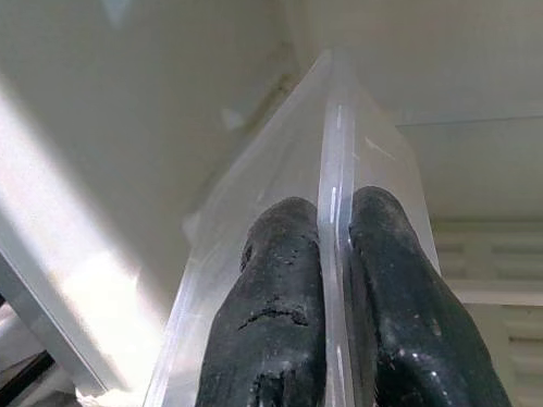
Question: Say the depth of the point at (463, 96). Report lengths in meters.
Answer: Close to 0.394 meters.

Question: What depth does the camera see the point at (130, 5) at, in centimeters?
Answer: Roughly 21.6 centimeters from the viewpoint.

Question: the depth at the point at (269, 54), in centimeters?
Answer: 38.4 centimeters.

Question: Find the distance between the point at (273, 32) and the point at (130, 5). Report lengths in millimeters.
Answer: Estimated: 199 millimeters.

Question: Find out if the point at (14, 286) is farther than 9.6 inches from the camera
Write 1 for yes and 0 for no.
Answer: 0

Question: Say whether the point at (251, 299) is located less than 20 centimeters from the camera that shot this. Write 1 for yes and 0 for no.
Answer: 1

